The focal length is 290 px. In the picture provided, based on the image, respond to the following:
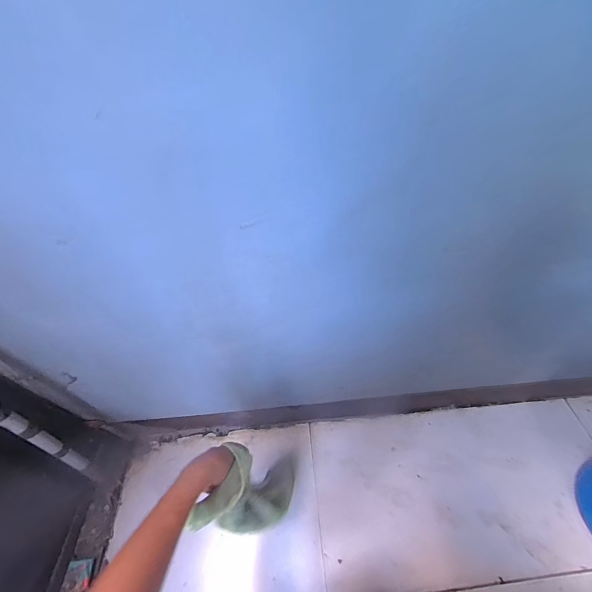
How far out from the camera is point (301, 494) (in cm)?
60.6

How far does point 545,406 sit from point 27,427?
1.002 m

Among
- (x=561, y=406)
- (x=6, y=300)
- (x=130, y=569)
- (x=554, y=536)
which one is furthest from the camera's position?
(x=561, y=406)

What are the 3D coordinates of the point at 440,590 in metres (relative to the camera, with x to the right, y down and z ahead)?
(0.253, 0.514, 0.488)

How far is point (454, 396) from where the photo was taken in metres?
0.667

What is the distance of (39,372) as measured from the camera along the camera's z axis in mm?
484

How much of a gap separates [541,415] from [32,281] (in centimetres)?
100.4

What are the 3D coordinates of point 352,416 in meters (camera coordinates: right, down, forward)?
(0.138, 0.293, 0.696)

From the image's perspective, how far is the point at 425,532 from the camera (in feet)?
1.776

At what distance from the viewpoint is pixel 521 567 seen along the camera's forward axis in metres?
0.487

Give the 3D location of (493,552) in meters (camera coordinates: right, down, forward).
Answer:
(0.360, 0.466, 0.507)

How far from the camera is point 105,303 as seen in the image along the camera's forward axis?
530mm

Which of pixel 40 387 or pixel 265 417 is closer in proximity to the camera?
pixel 40 387

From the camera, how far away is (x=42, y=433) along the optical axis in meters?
0.488

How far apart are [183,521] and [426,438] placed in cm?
51.7

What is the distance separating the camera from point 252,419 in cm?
71.1

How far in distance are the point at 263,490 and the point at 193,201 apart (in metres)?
0.530

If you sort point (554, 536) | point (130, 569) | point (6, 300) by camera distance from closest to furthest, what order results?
point (130, 569), point (6, 300), point (554, 536)

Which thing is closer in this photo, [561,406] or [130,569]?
[130,569]

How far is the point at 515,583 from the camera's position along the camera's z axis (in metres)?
0.476

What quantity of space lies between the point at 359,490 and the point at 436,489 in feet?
0.508

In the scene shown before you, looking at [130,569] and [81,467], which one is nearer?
[130,569]

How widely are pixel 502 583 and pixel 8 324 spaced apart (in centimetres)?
89.2
